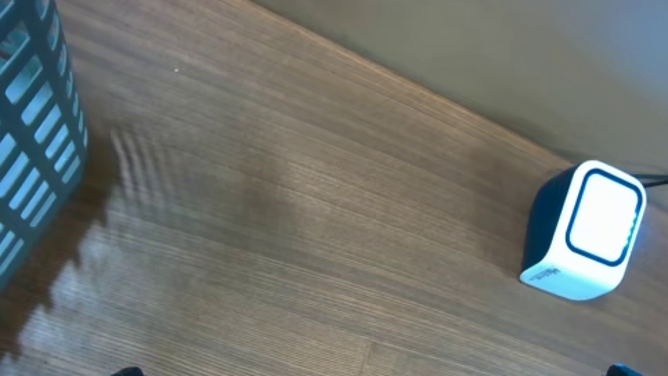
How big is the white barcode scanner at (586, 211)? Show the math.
True size ≈ 13.8 cm
Endpoints: (560, 294), (603, 163)
Apparent size = √((603 − 560)² + (294 − 163)²) = 138 px
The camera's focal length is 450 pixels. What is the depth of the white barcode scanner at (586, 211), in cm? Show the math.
Depth = focal length × true size / apparent size = 450 × 13.8 / 138 = 45.0 cm
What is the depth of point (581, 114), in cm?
47.7
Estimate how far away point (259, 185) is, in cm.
41.1
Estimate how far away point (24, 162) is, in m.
0.251
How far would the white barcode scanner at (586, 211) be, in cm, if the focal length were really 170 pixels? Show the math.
Depth = focal length × true size / apparent size = 170 × 13.8 / 138 = 17.0 cm
